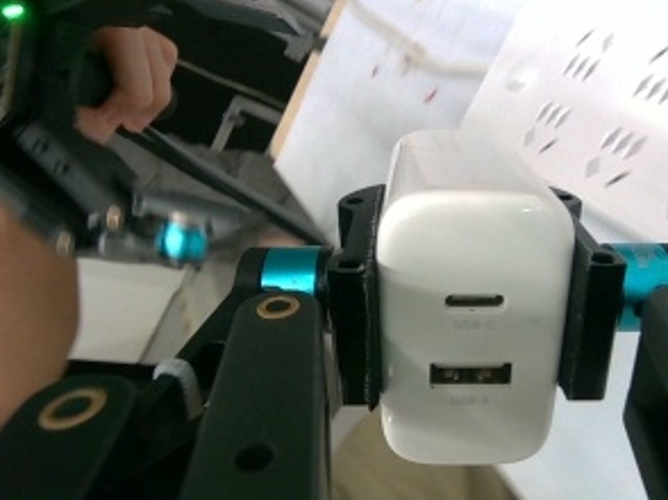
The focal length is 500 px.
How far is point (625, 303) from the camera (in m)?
0.09
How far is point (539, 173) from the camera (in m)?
0.24
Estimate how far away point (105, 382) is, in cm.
6.0
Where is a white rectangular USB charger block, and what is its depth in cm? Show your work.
Position in the image: (476, 235)
Endpoints: (380, 297), (566, 297)
Span in pixels = 566 − 380 = 186 px
Physical span ≈ 3.2 cm
Distance from the camera = focal length × physical span ÷ span in pixels = 500 × 3.2 ÷ 186 = 8.6 cm
